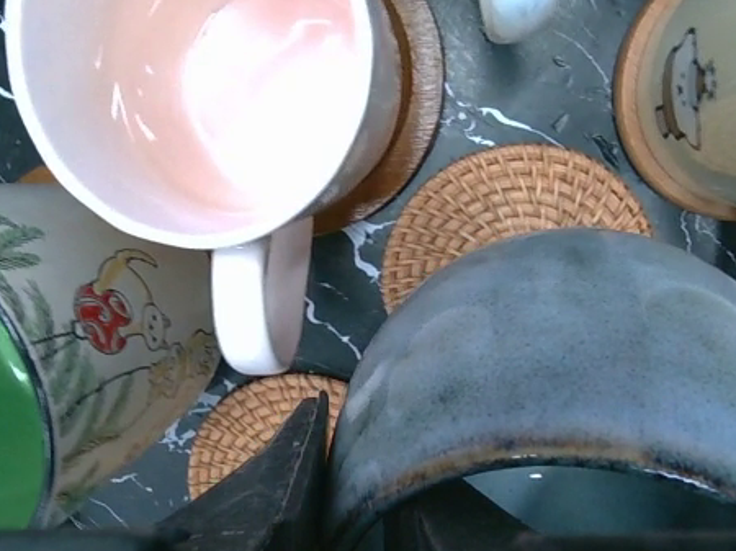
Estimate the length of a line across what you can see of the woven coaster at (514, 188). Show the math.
Physical span ≈ 8.3 cm
Edges: (389, 244), (616, 178)
Span in pixels = sqrt((616 - 389)^2 + (244 - 178)^2) = 236 px
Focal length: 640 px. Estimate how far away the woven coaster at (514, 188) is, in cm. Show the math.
Depth = focal length * physical span / span in pixels = 640 * 8.3 / 236 = 22.5 cm
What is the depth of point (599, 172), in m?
0.221
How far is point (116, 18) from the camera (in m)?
0.167
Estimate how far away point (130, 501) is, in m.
0.295
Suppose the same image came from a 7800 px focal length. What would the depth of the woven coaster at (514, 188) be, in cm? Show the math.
Depth = focal length * physical span / span in pixels = 7800 * 8.3 / 236 = 274.3 cm
